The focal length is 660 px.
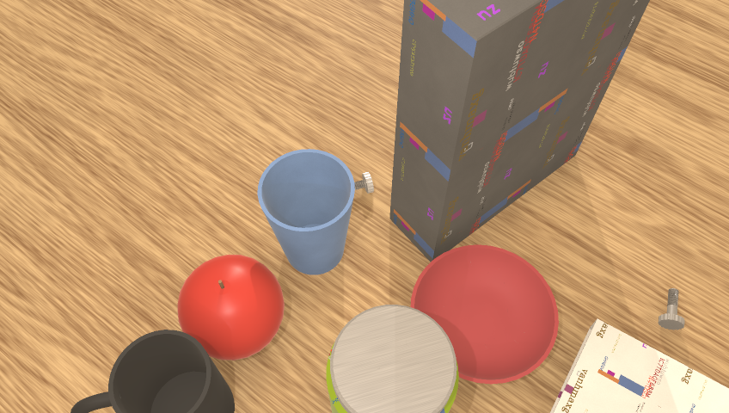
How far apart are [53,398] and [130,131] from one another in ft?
0.850

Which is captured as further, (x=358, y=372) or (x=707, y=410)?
(x=707, y=410)

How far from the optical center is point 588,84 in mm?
503

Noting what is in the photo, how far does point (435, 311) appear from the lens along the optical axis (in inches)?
21.18

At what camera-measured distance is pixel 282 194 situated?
20.91 inches

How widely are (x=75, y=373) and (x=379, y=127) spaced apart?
13.56 inches

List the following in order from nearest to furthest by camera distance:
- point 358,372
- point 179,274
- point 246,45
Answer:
point 358,372 < point 179,274 < point 246,45

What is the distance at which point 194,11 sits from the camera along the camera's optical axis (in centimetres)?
72.4

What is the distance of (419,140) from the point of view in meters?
0.454

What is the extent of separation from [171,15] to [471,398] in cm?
51.1

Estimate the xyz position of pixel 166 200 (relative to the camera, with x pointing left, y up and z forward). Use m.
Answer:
(0.182, 0.006, 0.600)

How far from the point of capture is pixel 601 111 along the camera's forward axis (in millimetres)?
653

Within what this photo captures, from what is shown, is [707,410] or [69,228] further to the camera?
[69,228]

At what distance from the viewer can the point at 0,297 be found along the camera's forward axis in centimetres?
55.2

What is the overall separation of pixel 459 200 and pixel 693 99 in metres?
0.323

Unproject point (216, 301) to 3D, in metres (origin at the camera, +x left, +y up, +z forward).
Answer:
(0.107, -0.068, 0.471)

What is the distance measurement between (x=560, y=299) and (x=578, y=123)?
0.492 feet

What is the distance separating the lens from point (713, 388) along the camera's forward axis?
0.492 meters

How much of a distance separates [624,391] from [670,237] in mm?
162

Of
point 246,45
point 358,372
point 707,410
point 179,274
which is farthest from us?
point 246,45

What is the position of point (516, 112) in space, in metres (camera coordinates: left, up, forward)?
(-0.103, 0.064, 0.445)

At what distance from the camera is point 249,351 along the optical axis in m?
0.488
